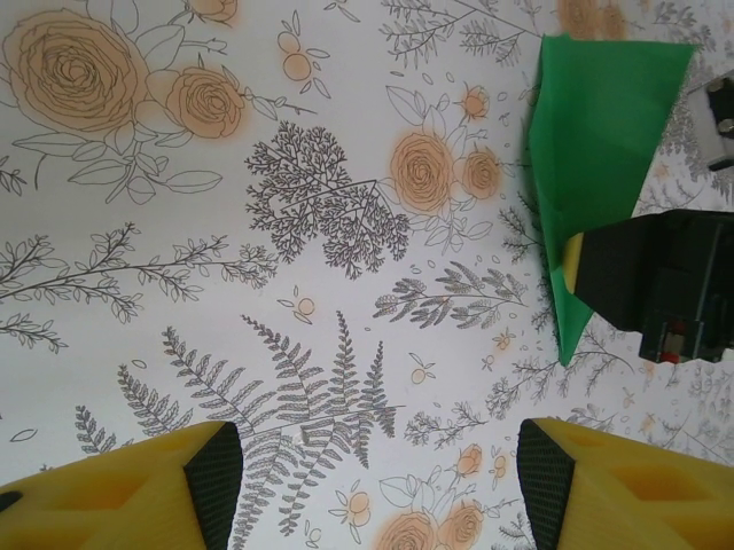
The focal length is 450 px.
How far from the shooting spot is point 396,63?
216mm

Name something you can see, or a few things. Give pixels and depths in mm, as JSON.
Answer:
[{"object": "plane", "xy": [596, 126], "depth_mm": 266}]

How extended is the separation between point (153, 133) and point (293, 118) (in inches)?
2.20

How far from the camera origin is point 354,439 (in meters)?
0.211

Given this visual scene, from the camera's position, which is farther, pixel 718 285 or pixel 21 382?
pixel 718 285

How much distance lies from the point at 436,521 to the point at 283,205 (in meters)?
0.186

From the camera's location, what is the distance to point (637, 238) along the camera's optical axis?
21.8 centimetres

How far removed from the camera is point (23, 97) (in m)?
0.141

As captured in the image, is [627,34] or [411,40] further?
[627,34]

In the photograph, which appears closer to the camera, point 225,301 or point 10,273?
point 10,273

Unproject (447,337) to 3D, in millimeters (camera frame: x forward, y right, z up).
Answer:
(240, 41, -33)

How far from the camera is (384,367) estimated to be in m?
0.219

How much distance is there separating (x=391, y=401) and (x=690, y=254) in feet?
0.481

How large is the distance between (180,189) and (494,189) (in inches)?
6.61

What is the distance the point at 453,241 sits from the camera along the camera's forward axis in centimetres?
23.9

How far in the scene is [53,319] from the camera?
147 mm

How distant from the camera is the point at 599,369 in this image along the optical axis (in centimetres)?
31.8

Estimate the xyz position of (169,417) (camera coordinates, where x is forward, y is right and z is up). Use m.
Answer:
(0.167, -0.076, -0.054)
